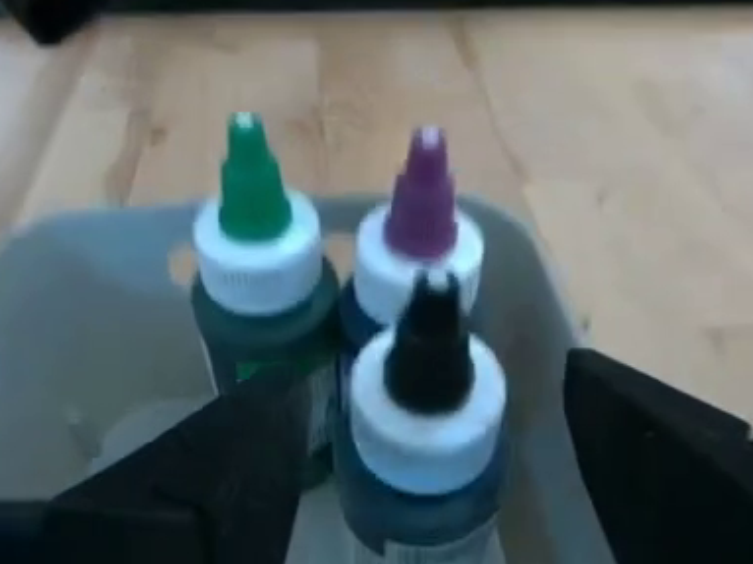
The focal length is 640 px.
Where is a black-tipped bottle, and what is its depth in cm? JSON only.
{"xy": [417, 441], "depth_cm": 10.3}
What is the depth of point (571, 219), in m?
0.296
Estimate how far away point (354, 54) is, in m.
0.408
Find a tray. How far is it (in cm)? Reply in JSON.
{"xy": [97, 370], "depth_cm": 19.2}
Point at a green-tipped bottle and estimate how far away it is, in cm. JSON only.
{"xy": [264, 289], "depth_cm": 13.3}
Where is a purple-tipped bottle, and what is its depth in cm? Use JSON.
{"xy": [421, 238], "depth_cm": 12.7}
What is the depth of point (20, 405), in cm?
16.2
